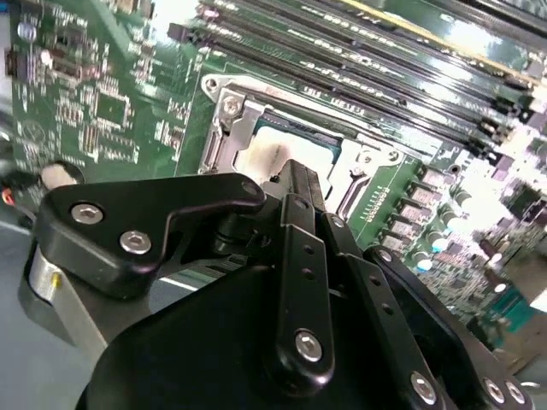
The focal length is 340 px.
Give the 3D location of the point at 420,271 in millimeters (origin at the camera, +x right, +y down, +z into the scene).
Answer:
(86, 40, 195)

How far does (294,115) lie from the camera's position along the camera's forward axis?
0.524 feet

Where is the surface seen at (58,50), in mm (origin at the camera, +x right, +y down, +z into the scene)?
(-97, -69, 151)

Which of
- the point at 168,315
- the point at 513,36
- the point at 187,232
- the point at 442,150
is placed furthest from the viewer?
the point at 442,150

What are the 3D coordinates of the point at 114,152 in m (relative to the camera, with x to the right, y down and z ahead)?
(-0.085, -0.027, 0.182)

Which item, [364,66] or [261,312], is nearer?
[261,312]

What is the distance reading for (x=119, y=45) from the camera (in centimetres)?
15.6

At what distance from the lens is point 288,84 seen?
155mm

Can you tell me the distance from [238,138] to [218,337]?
0.11 metres

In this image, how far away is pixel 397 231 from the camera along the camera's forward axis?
0.594 feet

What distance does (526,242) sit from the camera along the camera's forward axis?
18.4 centimetres

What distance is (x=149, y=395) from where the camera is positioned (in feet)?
0.17

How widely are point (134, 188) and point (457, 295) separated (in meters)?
0.20

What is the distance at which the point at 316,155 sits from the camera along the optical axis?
164mm

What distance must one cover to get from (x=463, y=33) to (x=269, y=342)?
14.7 centimetres

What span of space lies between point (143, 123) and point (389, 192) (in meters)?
0.13

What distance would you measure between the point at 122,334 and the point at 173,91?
0.430 feet

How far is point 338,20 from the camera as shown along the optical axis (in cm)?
14.1

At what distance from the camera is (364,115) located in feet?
0.52

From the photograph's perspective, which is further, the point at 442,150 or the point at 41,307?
the point at 442,150

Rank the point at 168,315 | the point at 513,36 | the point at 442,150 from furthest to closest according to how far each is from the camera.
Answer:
the point at 442,150, the point at 513,36, the point at 168,315

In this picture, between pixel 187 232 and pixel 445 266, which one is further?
pixel 445 266

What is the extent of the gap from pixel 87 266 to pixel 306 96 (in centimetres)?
12.0
